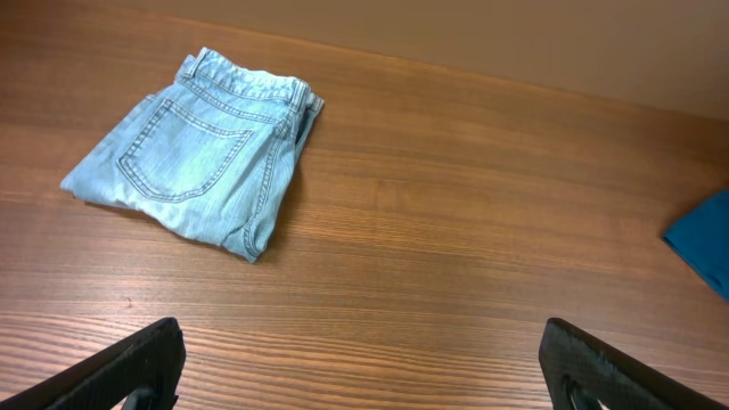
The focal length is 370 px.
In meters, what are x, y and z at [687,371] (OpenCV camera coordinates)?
(0.402, 0.207, 0.457)

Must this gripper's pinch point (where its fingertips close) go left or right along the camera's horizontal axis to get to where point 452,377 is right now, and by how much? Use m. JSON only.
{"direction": "right", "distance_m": 0.096}

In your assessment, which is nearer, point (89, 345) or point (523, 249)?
point (89, 345)

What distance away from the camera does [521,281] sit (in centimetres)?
47.7

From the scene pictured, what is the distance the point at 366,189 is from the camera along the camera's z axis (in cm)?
50.4

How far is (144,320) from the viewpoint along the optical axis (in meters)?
0.37

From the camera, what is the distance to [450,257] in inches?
18.71

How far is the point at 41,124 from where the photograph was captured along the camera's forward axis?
0.46 meters

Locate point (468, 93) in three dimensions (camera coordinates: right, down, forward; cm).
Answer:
(18.1, -19.6, 64.7)

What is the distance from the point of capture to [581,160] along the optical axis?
616 mm

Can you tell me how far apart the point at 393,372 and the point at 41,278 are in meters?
0.38

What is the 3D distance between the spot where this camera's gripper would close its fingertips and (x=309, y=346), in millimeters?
321

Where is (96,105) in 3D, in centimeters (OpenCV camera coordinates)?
(-36.3, -13.6, 49.3)

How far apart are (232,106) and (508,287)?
0.43 meters

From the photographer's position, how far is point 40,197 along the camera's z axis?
41.6cm

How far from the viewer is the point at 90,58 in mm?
532

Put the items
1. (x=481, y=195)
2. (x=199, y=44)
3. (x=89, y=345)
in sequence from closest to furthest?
1. (x=89, y=345)
2. (x=481, y=195)
3. (x=199, y=44)

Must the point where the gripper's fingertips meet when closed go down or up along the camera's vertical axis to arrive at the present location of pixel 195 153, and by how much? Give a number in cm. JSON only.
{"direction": "up", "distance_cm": 9.8}

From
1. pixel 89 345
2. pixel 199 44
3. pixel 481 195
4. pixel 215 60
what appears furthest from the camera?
pixel 199 44

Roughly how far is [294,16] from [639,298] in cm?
66.4

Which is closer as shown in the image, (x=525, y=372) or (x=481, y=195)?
(x=525, y=372)

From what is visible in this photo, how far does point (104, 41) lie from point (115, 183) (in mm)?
296

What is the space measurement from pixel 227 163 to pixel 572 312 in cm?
46.6

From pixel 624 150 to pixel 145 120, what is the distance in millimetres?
756

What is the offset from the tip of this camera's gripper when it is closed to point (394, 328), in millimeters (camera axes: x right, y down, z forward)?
(34, 104, 321)

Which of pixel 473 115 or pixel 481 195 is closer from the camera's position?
pixel 481 195

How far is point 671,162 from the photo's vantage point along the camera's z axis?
25.92 inches
